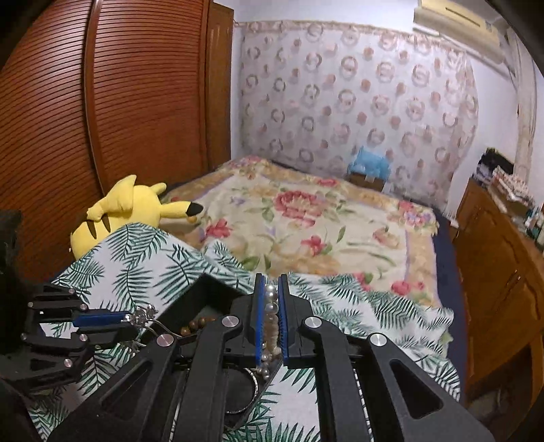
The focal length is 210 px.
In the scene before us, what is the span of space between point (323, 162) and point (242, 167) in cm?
94.9

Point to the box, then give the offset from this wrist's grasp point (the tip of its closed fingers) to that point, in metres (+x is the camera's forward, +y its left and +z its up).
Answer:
[200, 299], offset (0.109, 0.088, -0.050)

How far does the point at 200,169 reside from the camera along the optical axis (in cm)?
128.4

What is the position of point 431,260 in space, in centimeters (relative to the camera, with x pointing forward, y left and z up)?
(72.4, -71.4, -13.9)

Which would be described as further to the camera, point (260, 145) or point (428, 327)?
point (260, 145)

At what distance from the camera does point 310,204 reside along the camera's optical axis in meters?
1.049

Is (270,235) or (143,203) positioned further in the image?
(270,235)

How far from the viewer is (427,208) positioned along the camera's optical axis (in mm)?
1034

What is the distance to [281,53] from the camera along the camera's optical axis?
57.47 inches

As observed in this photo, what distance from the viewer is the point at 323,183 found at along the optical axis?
4.049 feet

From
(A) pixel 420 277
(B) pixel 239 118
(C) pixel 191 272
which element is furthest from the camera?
(B) pixel 239 118

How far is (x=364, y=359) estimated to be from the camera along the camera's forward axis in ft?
0.200

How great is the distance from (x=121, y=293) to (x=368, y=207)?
1120mm

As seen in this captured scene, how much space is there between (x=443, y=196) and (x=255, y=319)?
2080 millimetres

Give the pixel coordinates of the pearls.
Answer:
(271, 306)

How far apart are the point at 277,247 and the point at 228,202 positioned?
15.86 inches

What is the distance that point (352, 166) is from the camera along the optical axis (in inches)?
68.43

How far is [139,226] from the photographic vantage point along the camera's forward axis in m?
0.394

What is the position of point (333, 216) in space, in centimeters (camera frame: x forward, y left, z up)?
(97.2, -29.8, 6.3)
